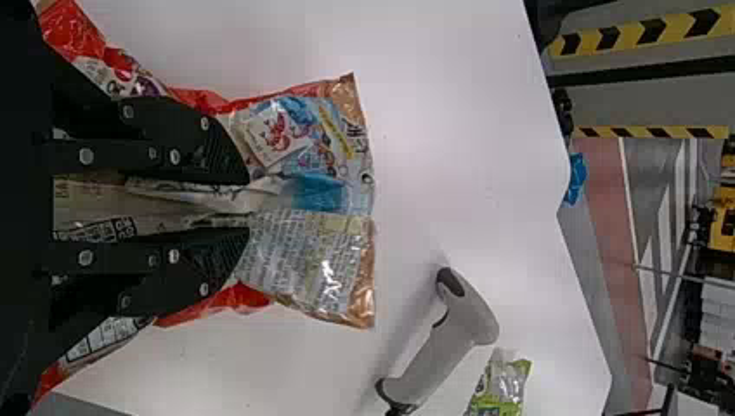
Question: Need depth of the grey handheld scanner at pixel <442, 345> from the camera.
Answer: Roughly 1.3 feet from the viewpoint.

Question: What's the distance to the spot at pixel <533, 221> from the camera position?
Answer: I'd say 2.0 feet.

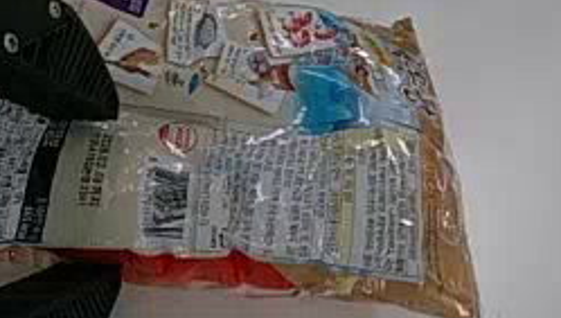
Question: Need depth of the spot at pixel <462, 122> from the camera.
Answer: Roughly 1.0 feet from the viewpoint.

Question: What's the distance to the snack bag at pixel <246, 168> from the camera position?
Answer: I'd say 0.6 feet.

